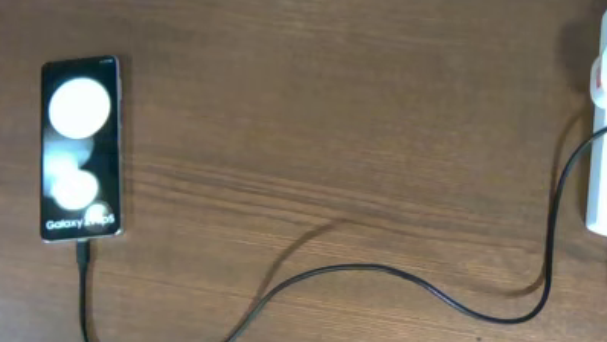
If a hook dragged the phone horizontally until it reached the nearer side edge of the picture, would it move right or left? left
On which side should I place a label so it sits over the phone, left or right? left
